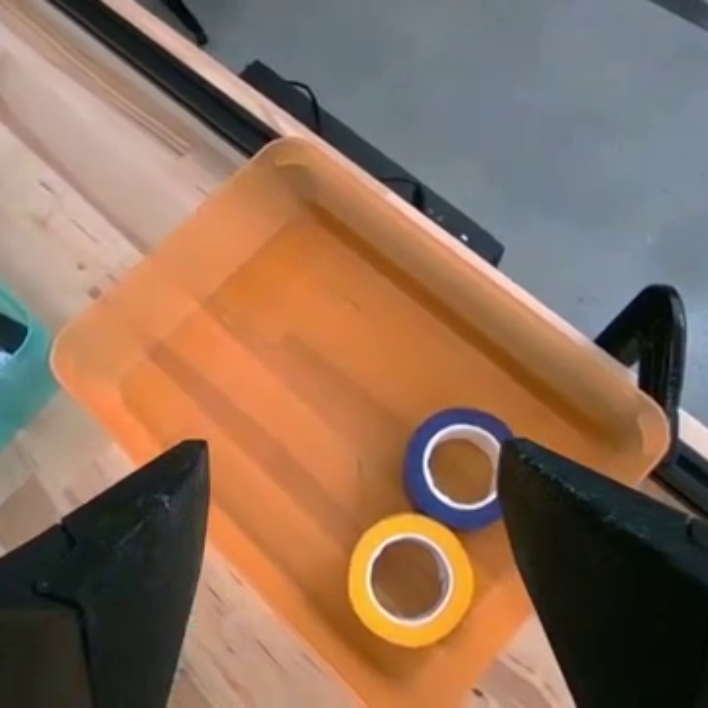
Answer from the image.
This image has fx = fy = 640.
1. What does the yellow tape roll at (419, 630) measure across, in centimetres? Roughly is fine.
6 cm.
2. Not the pixel distance, the real one: how far is the orange tray at (305, 323) from the yellow tape roll at (419, 630), in centimetres? Roughly is fine.
18 cm.
3. The yellow tape roll at (419, 630) or the orange tray at (305, 323), farther from camera?
The orange tray.
